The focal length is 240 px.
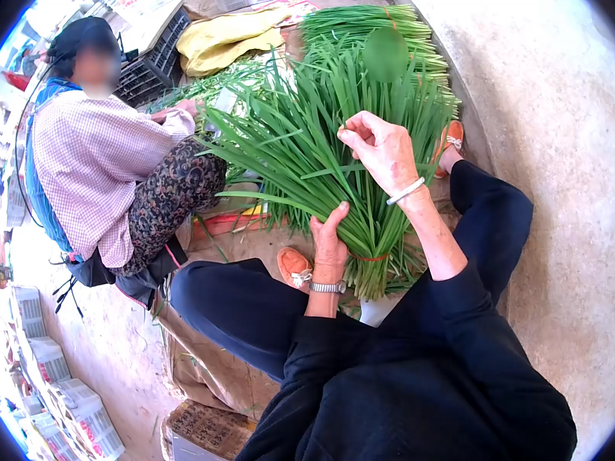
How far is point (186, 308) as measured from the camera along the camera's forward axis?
31.3cm

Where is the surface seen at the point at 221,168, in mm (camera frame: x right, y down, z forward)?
(-162, -117, 413)

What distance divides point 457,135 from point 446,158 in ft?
0.485

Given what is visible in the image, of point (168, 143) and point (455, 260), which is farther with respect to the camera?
point (168, 143)

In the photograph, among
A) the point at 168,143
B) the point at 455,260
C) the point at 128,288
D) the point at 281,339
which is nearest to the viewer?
the point at 455,260

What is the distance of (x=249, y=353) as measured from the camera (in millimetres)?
342

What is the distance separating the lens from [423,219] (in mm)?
259

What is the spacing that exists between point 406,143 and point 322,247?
8.39 inches

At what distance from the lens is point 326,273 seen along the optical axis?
0.396 meters

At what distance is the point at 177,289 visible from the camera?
0.313 m

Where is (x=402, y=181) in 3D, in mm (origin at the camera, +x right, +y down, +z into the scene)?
(111, -58, 255)

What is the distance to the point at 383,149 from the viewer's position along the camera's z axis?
0.260m

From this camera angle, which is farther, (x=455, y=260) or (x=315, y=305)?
(x=315, y=305)

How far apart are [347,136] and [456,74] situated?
28.67 inches

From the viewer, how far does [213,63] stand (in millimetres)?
757

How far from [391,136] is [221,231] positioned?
671 mm

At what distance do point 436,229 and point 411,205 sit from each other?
4.5cm

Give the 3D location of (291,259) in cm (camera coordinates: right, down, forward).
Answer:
(-4.9, 9.0, 72.2)

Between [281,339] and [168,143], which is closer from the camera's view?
[281,339]

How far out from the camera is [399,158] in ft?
0.832

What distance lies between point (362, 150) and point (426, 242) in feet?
0.466

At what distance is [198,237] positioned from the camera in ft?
2.591

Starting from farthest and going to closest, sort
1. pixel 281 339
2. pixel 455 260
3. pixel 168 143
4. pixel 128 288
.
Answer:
1. pixel 128 288
2. pixel 168 143
3. pixel 281 339
4. pixel 455 260
